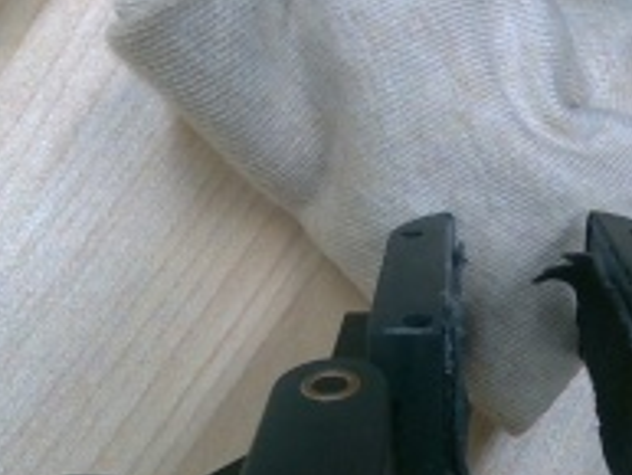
(1) Which sits closer to the camera, point (525, 283) or point (240, 181), in this frame?
Solution: Point (525, 283)
(2) Which sits closer to the camera, point (237, 335) or point (555, 198), in this frame?
Solution: Point (555, 198)
(3) Which sits closer to the camera, point (37, 394) or point (414, 345), in this frame?
Solution: Point (414, 345)
(4) Say the depth of point (325, 398). Report lengths in cm.
Solution: About 7.1 cm
